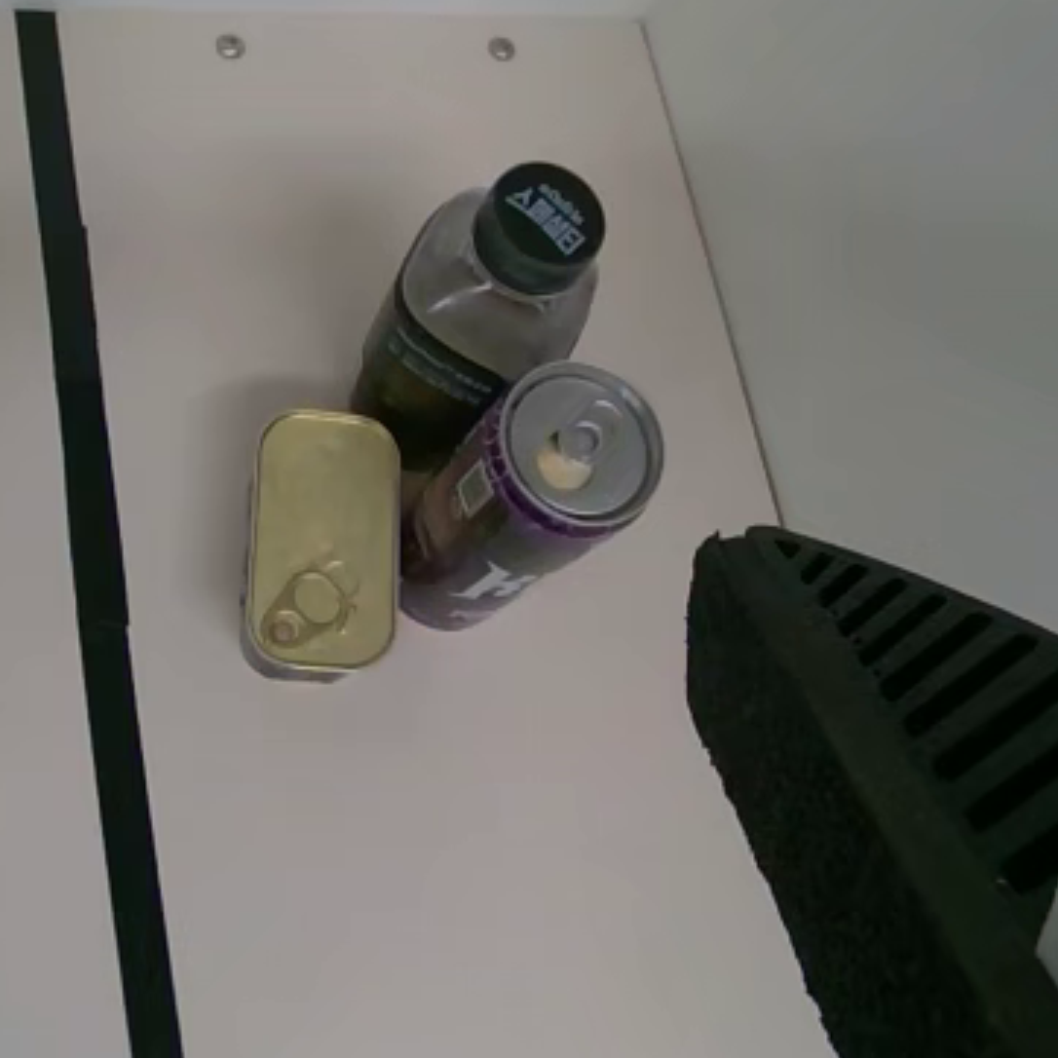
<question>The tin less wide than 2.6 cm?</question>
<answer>No.</answer>
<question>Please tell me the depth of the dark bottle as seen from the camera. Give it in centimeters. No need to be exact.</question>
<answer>39 cm.</answer>
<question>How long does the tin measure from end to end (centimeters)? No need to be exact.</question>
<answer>10 cm.</answer>
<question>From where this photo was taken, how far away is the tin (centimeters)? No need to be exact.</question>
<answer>44 cm.</answer>
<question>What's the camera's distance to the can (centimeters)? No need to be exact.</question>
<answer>36 cm.</answer>
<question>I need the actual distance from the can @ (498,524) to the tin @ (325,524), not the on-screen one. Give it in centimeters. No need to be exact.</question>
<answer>9 cm.</answer>
